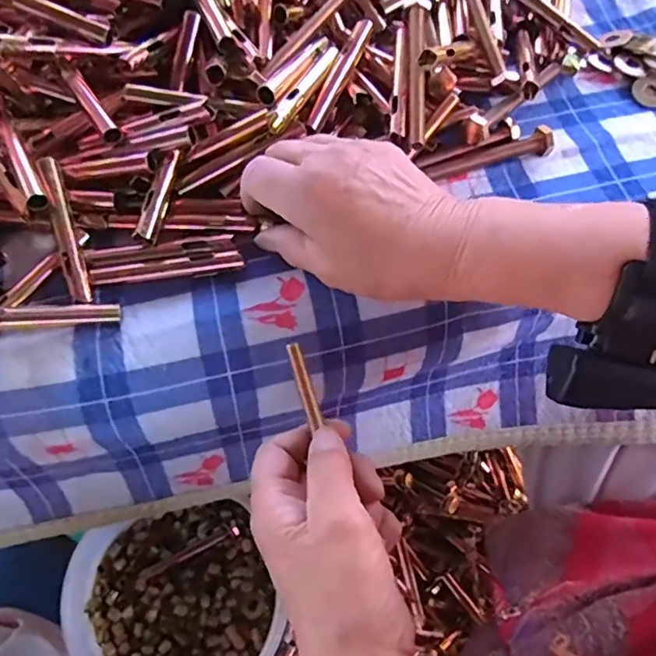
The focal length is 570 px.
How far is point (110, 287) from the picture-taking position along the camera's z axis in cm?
31.5

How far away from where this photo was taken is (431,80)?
1.148 feet

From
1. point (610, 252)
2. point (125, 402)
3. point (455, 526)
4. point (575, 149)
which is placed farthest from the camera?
point (455, 526)

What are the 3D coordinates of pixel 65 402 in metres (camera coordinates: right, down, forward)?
(-0.135, 0.038, 0.292)

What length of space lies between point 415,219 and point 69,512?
0.952 feet

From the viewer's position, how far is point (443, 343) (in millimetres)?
339

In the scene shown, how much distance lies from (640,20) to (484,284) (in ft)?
0.97

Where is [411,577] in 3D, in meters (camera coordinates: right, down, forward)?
(0.087, 0.260, 0.589)

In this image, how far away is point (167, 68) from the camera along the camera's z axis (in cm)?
34.8

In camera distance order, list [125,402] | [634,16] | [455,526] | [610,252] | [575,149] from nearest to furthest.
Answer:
[610,252] < [125,402] < [575,149] < [634,16] < [455,526]

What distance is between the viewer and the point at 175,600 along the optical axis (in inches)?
23.02

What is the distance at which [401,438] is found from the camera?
398 millimetres

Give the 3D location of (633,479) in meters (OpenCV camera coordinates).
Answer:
(0.211, 0.105, 0.391)

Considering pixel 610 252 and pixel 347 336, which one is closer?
pixel 610 252

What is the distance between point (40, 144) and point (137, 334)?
0.13 metres

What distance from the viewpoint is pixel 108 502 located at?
1.213 ft

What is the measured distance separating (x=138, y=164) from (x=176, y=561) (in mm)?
448

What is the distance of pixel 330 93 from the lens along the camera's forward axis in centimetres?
34.8

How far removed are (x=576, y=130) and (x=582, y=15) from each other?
0.12 meters

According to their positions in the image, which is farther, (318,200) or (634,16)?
(634,16)

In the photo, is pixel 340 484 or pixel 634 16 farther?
pixel 634 16

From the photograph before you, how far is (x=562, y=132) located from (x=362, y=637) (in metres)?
0.32

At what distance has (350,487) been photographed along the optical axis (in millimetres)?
256
